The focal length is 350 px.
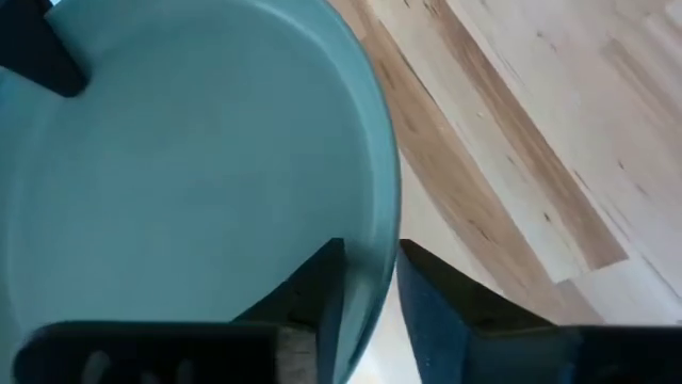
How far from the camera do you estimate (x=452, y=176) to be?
0.849ft

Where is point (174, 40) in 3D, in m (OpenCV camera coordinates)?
(-0.069, -0.063, 0.140)

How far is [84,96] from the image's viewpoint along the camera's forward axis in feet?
0.495

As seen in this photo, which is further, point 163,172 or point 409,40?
point 409,40

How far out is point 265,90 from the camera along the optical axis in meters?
0.126

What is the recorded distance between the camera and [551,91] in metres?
0.214

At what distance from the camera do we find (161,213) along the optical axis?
0.135 meters

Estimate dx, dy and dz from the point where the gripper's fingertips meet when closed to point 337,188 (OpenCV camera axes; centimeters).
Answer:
(-1.2, -2.1, 0.1)

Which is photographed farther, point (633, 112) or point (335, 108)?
point (633, 112)

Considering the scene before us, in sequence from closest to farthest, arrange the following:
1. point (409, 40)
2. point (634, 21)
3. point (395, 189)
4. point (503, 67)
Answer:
point (395, 189)
point (634, 21)
point (503, 67)
point (409, 40)

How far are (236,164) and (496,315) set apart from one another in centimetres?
10.1

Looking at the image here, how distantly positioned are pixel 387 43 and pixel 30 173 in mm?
239

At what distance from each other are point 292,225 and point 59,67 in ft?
0.410

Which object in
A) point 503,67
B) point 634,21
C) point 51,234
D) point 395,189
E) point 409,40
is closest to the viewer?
point 395,189

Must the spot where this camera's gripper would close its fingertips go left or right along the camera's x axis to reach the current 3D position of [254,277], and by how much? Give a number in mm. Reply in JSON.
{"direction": "left", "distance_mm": 41}

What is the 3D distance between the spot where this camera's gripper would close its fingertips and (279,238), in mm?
33

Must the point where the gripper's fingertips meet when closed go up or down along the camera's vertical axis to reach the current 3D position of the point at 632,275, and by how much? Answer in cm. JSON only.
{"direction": "down", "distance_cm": 2.9}

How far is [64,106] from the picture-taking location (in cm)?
15.2

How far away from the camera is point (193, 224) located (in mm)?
131

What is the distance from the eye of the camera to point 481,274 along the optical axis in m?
0.258

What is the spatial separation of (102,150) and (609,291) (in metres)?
0.288

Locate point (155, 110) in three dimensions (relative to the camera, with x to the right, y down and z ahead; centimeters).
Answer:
(-7.8, -3.5, 14.3)

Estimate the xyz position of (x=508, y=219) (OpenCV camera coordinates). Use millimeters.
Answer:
(116, 17, 240)

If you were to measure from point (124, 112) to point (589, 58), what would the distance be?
0.249 meters

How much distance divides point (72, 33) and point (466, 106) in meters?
0.225

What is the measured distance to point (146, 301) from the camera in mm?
130

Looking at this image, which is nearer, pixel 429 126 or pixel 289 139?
pixel 289 139
